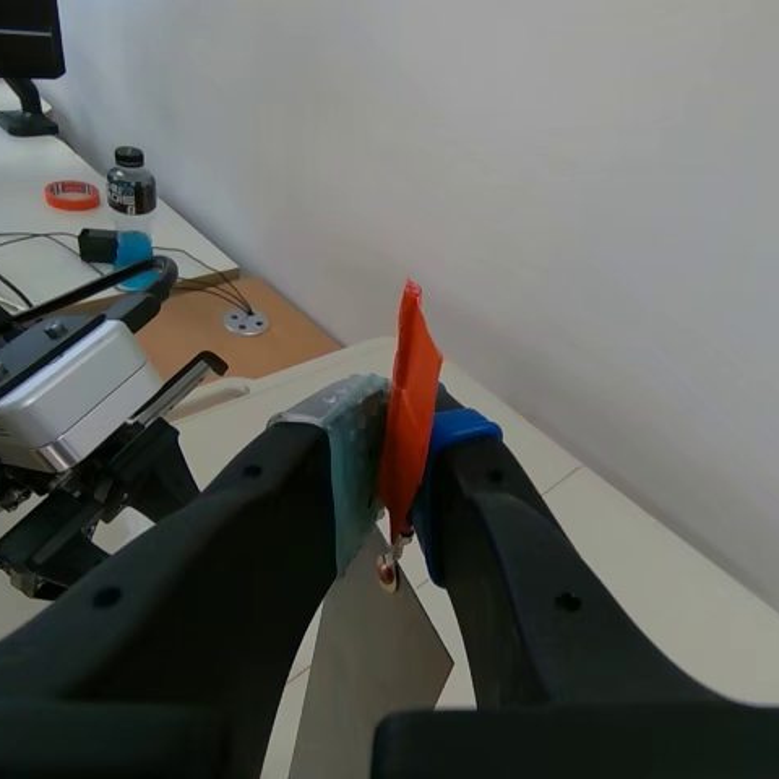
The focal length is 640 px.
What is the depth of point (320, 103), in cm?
93.5
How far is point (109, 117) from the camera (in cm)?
138.4
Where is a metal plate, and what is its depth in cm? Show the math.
Position in the image: (241, 323)
Opposite edges: (223, 319), (266, 326)
Apparent span = √((266 - 223)² + (326 - 319)²) = 44 px
Actual span ≈ 7.3 cm
Distance = focal length · actual span / apparent span = 640 · 7.3 / 44 = 106.2 cm
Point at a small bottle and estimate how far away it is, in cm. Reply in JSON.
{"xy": [129, 182], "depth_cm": 95.1}
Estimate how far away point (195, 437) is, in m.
0.567
